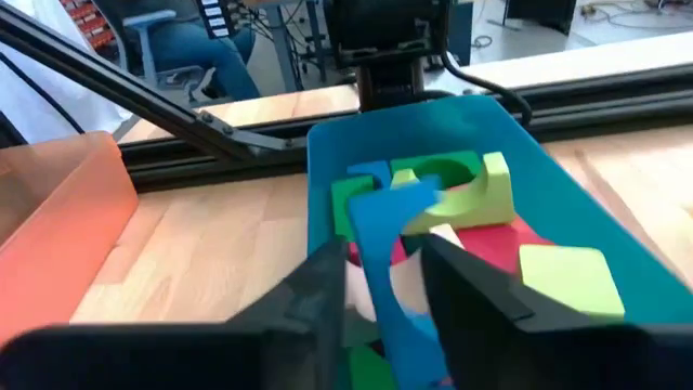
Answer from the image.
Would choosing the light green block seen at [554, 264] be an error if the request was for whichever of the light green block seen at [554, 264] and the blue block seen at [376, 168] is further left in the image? yes
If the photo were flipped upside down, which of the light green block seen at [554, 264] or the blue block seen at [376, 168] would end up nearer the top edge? the light green block
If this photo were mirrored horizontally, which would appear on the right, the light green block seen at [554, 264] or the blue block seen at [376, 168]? the blue block
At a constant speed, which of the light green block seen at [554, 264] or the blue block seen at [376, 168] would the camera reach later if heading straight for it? the blue block
